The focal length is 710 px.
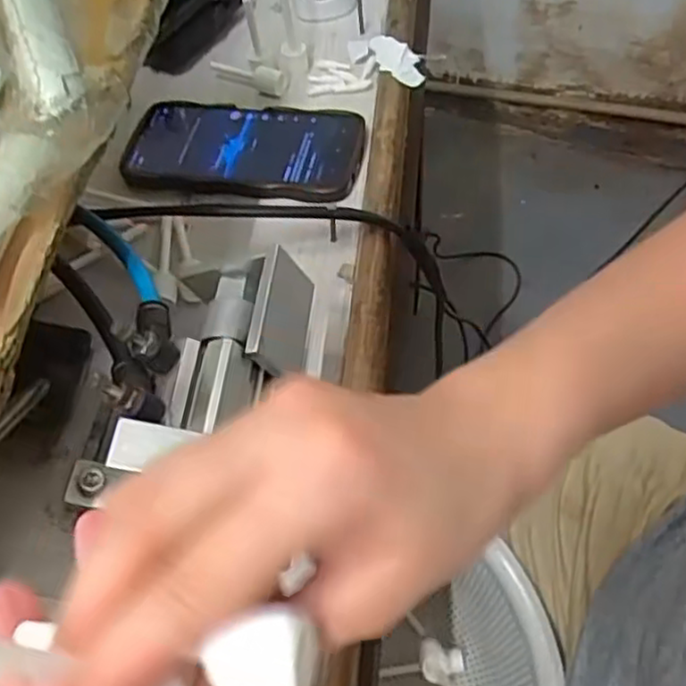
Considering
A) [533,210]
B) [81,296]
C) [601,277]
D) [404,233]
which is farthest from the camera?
[533,210]

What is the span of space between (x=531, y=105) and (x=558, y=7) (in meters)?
0.23

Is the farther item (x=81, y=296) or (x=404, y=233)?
(x=404, y=233)

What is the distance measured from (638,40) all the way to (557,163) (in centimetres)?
32.1

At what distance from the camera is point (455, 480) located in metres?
0.18

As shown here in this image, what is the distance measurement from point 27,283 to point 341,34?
405 millimetres

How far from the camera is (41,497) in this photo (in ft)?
1.04

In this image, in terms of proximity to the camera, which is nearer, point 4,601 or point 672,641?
point 4,601

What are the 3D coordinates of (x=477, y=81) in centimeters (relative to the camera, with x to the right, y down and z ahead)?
(29.6, -57.6, 156.4)

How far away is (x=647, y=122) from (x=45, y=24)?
4.569ft

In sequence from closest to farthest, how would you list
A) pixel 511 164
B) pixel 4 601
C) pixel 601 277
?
pixel 4 601 < pixel 601 277 < pixel 511 164

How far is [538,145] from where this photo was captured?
161.6 centimetres

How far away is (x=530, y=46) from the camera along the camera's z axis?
4.756 ft

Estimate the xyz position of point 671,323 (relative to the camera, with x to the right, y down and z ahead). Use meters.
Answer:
(0.118, -0.007, 0.255)

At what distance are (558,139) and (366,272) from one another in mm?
1306

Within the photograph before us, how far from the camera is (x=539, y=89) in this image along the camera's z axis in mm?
1503

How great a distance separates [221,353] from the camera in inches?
12.04

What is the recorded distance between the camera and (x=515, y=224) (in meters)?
1.44

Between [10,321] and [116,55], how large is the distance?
145mm

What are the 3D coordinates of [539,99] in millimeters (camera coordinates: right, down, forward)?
(421, -523, 1525)

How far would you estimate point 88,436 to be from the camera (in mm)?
338

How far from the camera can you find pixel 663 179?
1.49 m

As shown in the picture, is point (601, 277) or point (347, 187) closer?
point (601, 277)
